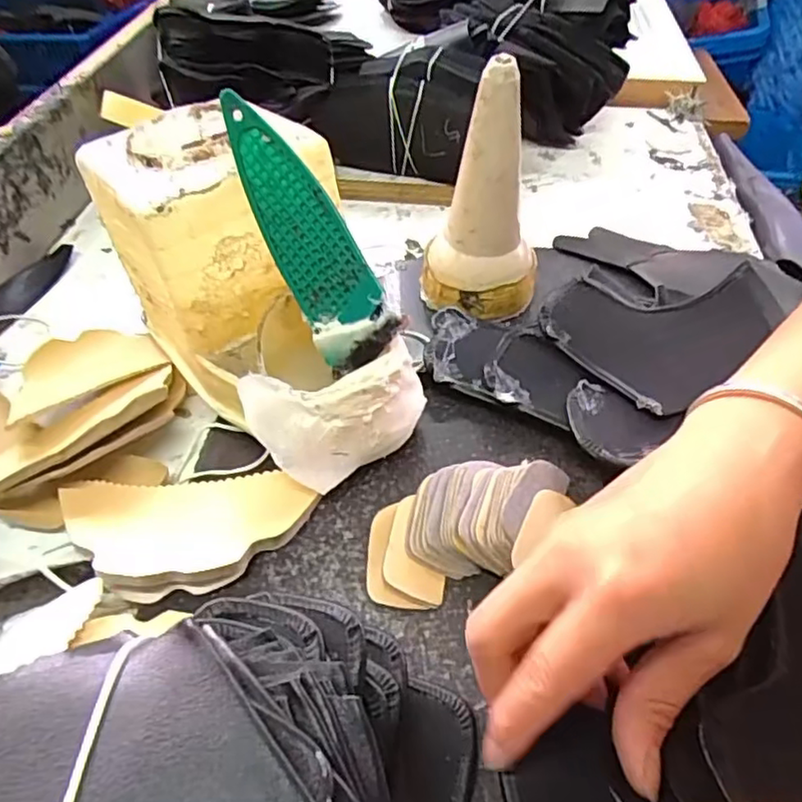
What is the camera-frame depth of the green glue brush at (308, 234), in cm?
30.0
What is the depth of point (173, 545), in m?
0.291
